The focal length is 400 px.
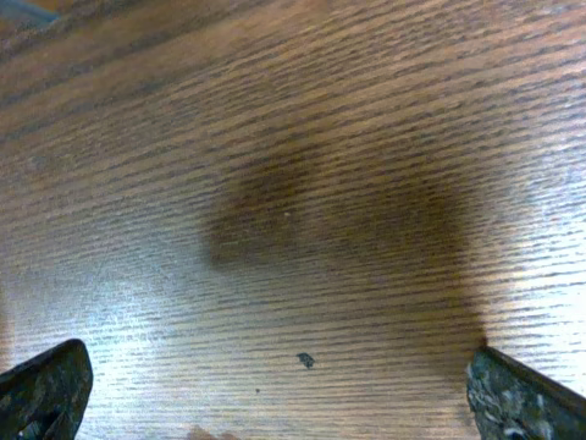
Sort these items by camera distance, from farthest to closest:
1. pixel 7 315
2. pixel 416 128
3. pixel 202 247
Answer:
1. pixel 7 315
2. pixel 202 247
3. pixel 416 128

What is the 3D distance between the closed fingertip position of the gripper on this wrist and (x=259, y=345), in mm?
20

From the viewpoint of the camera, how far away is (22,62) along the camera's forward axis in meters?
0.10

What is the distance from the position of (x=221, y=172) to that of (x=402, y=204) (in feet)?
0.14

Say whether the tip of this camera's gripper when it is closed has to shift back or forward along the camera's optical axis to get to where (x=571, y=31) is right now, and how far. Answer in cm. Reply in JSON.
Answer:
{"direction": "back", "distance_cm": 2.2}

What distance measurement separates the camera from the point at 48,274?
127mm

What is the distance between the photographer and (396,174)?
3.48 inches

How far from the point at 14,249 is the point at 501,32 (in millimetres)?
149

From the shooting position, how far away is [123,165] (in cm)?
10.6

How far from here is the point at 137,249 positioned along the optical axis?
114mm

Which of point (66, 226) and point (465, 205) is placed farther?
point (66, 226)

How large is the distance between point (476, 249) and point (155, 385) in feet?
0.35

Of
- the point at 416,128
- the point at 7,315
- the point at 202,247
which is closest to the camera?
the point at 416,128

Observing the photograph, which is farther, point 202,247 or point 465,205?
point 202,247

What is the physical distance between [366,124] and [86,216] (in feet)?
0.28

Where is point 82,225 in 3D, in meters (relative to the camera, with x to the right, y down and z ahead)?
(-0.063, 0.002, 0.117)

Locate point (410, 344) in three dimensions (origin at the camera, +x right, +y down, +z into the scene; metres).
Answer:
(0.030, 0.031, 0.101)

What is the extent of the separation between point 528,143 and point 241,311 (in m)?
0.08

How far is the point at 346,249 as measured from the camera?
97 mm

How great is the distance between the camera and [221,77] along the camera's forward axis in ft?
0.30

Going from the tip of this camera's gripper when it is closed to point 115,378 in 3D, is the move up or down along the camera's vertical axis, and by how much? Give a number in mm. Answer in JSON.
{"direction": "down", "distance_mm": 20}

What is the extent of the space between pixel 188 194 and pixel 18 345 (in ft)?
0.32

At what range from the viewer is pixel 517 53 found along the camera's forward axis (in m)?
0.08

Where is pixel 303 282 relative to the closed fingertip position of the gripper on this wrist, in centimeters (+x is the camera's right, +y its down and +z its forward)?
(0.5, -1.8, 0.8)

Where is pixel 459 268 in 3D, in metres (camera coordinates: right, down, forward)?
(0.038, 0.011, 0.092)

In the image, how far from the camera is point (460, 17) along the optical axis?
3.01 inches
